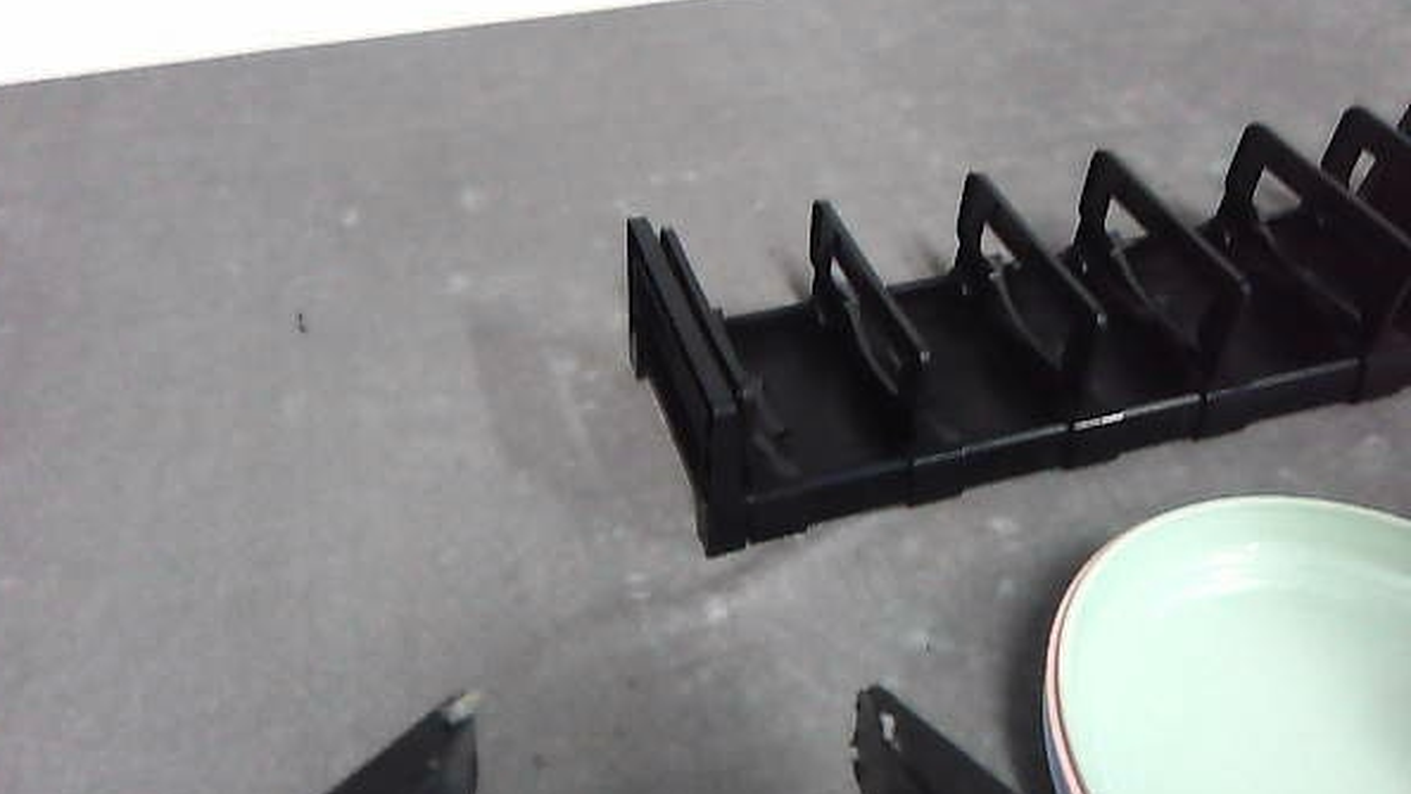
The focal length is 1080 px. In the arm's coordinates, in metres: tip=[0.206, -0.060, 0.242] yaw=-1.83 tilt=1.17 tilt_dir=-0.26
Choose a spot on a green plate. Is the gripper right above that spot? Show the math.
Green plate: pixel (1229, 669)
Where the gripper would land: below the image
Offset right in the image ≈ 0.190 m
Offset up in the image ≈ 0.155 m
Image right, in the arm's axes = (cos(yaw), sin(yaw)) = (cos(-1.83), sin(-1.83)) = (-0.256, -0.967)
Image up, in the arm's axes = (-sin(yaw), cos(yaw)) = (0.967, -0.256)
Move = offset right × image right + offset up × image up = 0.190 × (-0.256, -0.967) + 0.155 × (0.967, -0.256) = (0.101, -0.223) m
Goal = tip + move = (0.206, -0.060) + (0.101, -0.223) = (0.307, -0.283) m
Length of the move = √(0.101² + (-0.223)²) = 0.245 m
Lined up (within 0.02 m)? 0.245 ≥ 0.02, so no
